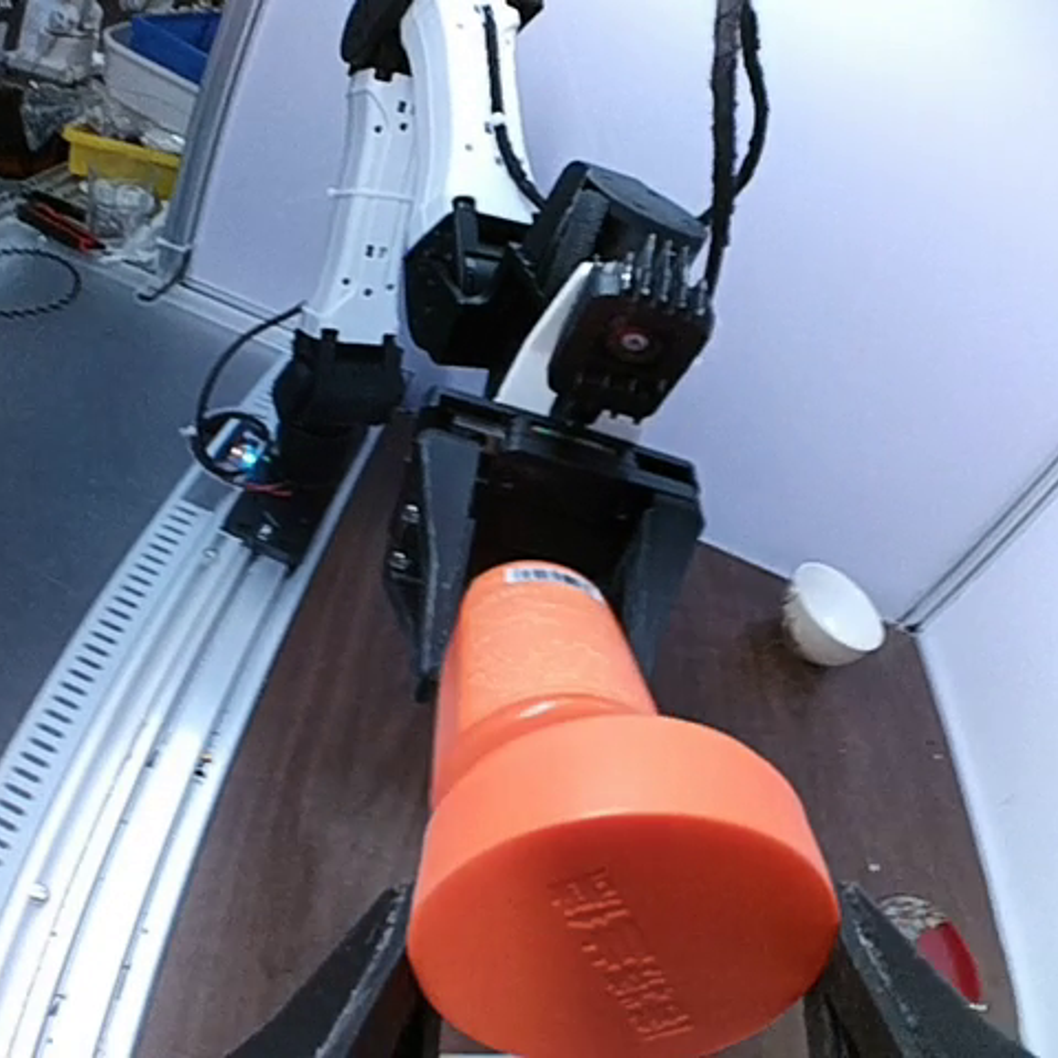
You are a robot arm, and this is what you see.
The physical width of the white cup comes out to 10.6 centimetres.
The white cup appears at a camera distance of 78.1 centimetres.
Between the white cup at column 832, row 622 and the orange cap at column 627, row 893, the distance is 75.2 centimetres.
